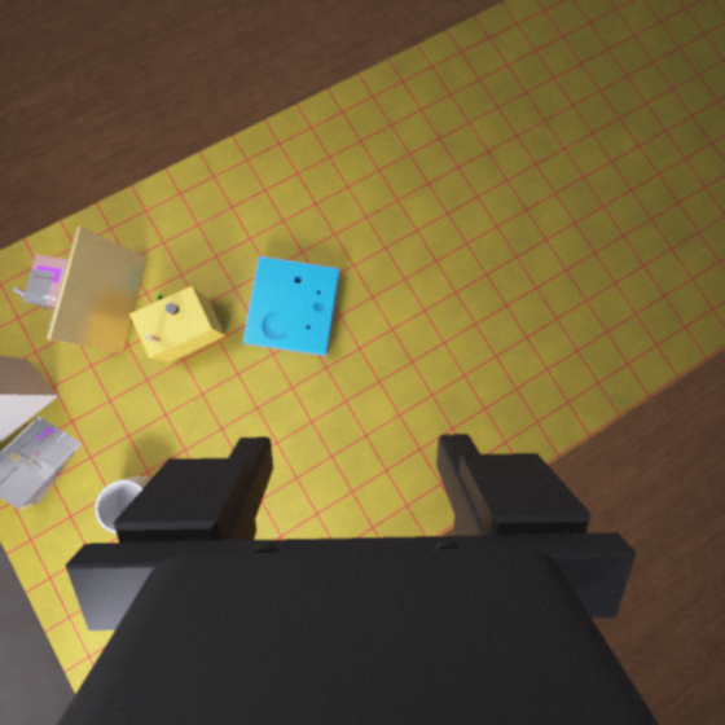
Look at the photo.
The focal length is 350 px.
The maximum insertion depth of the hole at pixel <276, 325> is 5 mm.
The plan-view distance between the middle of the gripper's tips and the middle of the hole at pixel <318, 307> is 139 mm.
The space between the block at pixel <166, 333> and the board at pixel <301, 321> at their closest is 28 mm.
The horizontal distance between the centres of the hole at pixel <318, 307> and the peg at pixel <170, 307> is 164 mm.
